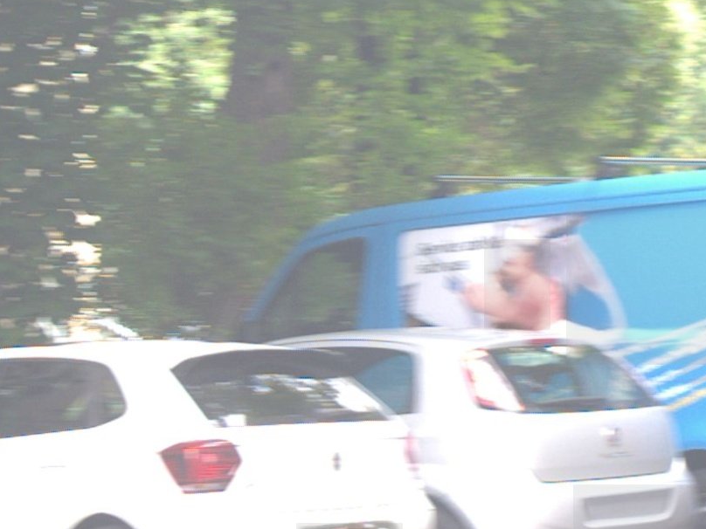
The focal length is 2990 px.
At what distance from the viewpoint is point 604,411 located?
1458cm

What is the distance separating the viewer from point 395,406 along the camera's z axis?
541 inches

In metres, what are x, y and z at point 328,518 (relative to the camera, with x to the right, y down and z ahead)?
(-0.11, 1.09, 12.91)

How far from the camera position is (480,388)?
573 inches

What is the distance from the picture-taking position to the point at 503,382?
14.5 meters

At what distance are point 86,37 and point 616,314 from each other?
402cm

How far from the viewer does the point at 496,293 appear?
17.0 metres

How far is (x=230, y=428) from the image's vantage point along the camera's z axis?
500 inches

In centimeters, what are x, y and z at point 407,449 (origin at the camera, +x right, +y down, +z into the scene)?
(24, 82, 1335)

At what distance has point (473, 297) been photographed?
17170 mm

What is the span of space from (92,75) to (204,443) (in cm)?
774

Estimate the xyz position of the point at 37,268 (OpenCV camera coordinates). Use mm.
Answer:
(-1874, 23, 17713)

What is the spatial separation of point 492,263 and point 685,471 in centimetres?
256

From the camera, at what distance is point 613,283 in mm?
16475

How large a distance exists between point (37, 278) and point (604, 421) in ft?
14.8

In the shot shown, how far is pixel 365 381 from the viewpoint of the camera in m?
13.7
